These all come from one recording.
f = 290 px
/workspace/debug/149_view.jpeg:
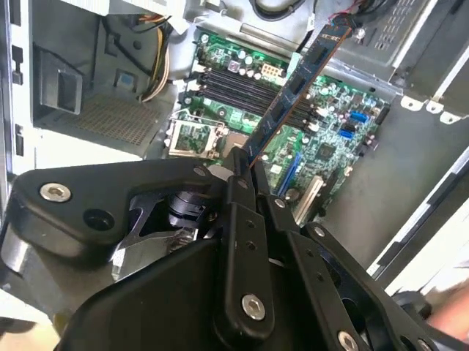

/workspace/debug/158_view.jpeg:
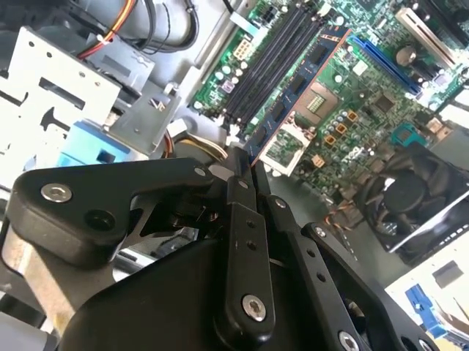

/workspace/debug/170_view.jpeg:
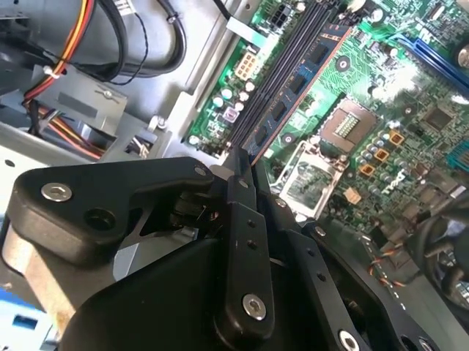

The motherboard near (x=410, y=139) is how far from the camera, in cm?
Its depth is about 26.5cm.
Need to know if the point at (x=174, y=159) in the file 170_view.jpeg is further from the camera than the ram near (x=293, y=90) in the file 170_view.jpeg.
No.
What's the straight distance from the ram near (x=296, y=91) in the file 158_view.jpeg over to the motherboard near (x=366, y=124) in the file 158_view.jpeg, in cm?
Straight line: 25.1cm.
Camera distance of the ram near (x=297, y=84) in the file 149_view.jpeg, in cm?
Roughly 13.8cm.
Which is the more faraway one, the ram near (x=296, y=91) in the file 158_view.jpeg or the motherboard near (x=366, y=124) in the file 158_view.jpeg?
The motherboard is the more distant one.
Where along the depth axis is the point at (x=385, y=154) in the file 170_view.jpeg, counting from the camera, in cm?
Maybe 26.6cm.
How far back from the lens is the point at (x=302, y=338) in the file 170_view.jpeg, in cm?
Its depth is about 6.8cm.
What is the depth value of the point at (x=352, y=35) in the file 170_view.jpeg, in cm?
Roughly 22.0cm from the viewpoint.
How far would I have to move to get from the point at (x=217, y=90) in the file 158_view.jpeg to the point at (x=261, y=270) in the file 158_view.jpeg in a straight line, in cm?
Estimated: 28.1cm.
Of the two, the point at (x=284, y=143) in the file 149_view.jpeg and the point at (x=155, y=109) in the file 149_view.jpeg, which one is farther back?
Looks like the point at (x=284, y=143) in the file 149_view.jpeg.
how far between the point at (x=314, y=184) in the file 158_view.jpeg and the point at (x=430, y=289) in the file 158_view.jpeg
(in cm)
I get 20.8cm.
